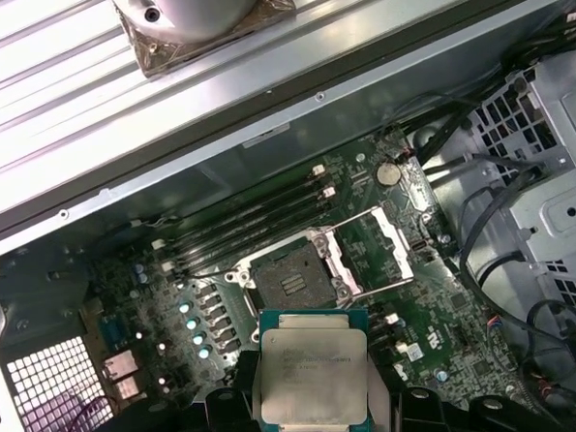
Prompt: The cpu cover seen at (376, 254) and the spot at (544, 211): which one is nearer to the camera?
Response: the spot at (544, 211)

